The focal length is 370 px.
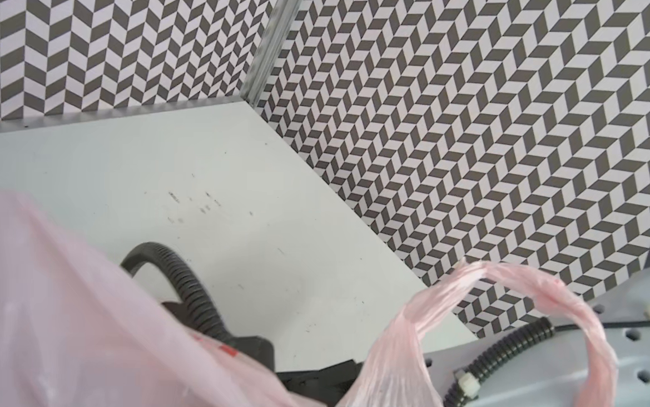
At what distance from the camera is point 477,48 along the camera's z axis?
2.127ft

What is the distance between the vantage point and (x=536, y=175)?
0.66m

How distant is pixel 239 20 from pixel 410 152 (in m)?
0.40

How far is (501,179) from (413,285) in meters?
0.24

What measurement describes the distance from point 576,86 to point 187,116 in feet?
2.10

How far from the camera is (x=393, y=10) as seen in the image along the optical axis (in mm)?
692

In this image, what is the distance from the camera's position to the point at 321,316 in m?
0.54

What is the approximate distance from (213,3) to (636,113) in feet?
2.20

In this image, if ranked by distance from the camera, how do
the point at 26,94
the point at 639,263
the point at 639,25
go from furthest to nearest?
the point at 639,263 → the point at 639,25 → the point at 26,94

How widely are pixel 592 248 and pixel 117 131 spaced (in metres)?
0.78

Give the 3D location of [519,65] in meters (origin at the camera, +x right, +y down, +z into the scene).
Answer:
(0.316, -0.210, 0.627)

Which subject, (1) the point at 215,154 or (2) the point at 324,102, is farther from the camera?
(2) the point at 324,102

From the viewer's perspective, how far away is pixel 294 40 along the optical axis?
79.8 cm

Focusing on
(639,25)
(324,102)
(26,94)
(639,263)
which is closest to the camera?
(26,94)

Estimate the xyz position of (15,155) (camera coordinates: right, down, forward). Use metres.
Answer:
(-0.375, -0.053, 0.434)

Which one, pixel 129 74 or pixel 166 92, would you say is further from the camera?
pixel 166 92

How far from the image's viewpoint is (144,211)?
49.1 centimetres

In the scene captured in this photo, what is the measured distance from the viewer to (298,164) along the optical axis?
30.04 inches

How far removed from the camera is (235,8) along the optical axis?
26.15 inches

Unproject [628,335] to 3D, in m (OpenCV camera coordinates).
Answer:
(0.158, 0.064, 0.202)

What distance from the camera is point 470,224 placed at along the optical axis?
0.74 m

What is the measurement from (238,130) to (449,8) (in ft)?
1.41
